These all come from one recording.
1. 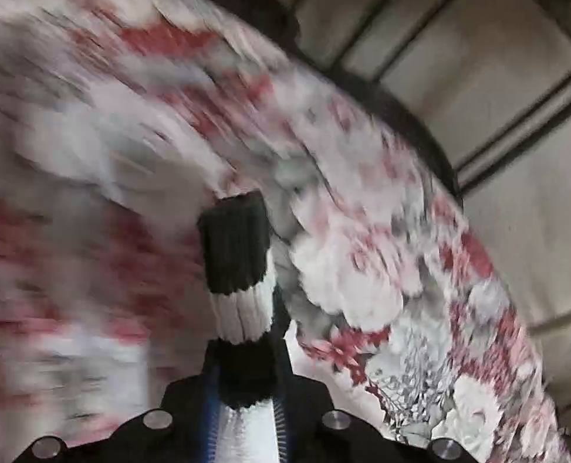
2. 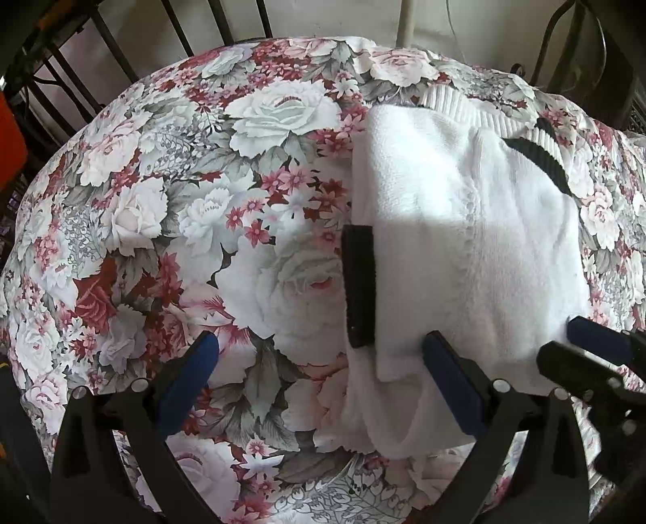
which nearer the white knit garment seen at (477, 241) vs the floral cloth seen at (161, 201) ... The white knit garment.
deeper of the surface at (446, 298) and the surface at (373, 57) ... The surface at (373, 57).
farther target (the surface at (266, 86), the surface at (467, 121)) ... The surface at (266, 86).
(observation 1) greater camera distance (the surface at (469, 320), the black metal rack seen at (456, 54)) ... The black metal rack seen at (456, 54).
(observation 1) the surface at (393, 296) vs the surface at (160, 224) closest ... The surface at (160, 224).
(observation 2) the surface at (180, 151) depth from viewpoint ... 19 cm.
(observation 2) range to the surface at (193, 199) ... 17 cm.
